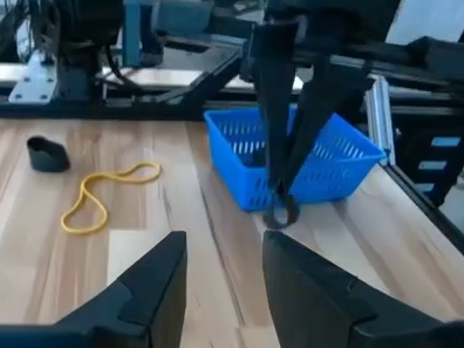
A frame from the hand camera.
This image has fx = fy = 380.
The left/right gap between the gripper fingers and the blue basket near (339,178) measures 13 cm to the right.
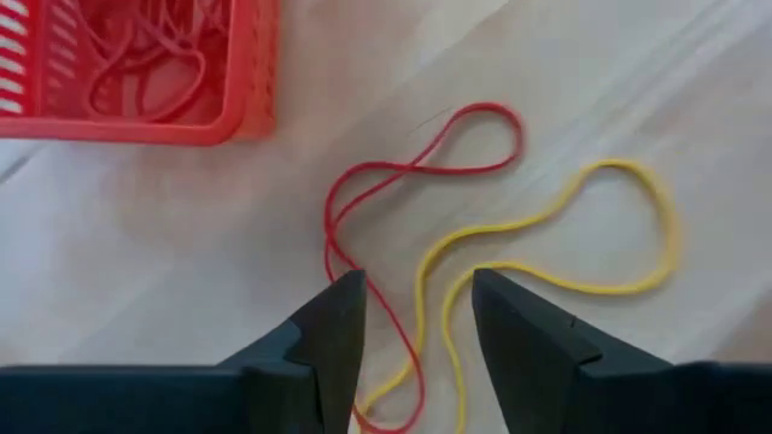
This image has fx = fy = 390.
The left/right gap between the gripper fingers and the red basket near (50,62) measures 13 cm to the left.
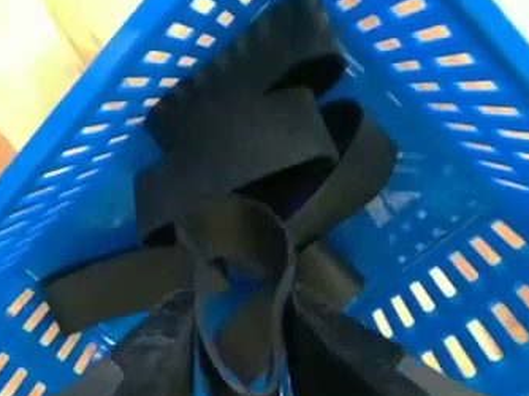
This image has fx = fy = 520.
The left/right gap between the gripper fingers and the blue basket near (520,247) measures 7 cm to the right.
